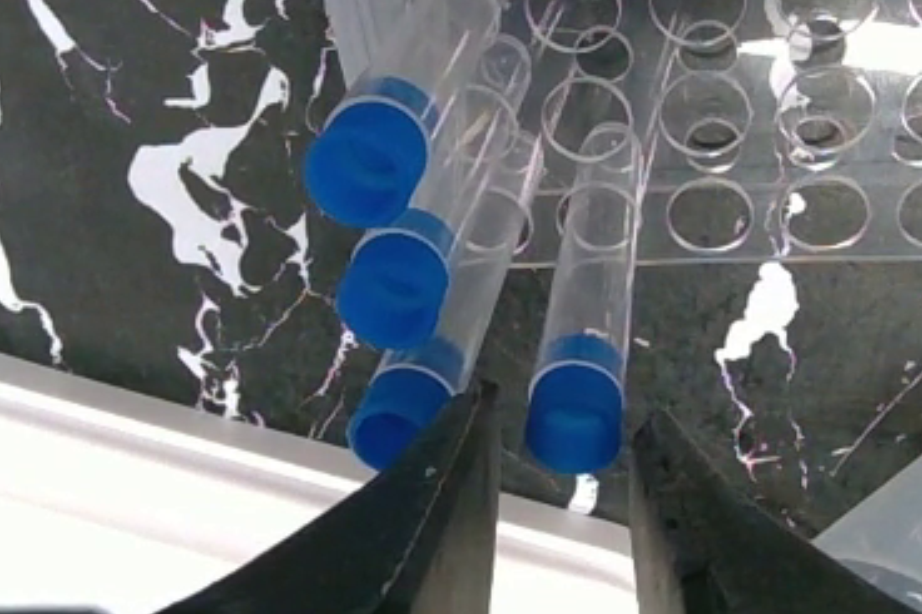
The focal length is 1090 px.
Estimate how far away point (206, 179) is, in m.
0.23
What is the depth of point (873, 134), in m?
0.20
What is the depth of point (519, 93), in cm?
19.8
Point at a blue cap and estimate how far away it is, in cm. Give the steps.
Position in the image: (407, 394)
Opposite edges: (358, 458), (425, 371)
Apparent size = sqrt((425 - 358)^2 + (458 - 371)^2) = 110 px
Real size: about 1.5 cm
Depth = focal length * real size / apparent size = 1090 * 1.5 / 110 = 14.9 cm
